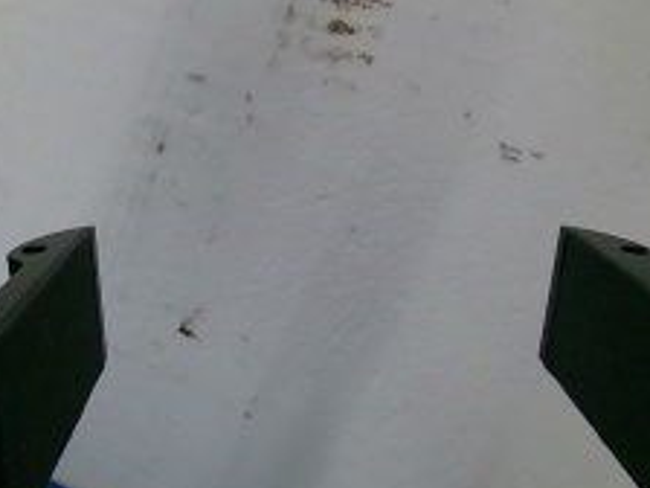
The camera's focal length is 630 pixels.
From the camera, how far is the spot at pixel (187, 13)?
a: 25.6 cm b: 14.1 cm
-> a
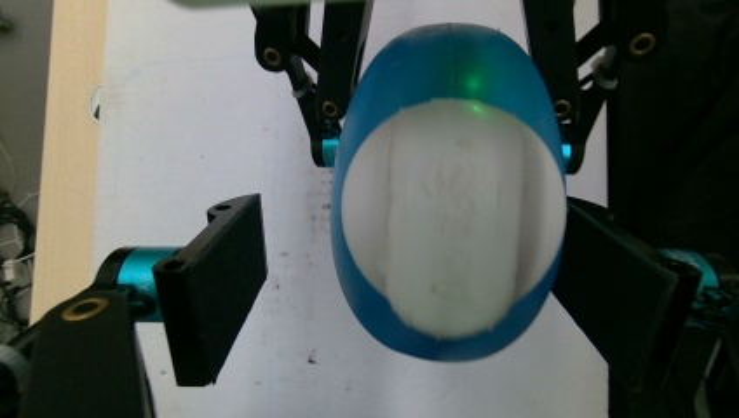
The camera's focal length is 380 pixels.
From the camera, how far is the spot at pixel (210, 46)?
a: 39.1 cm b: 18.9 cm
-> a
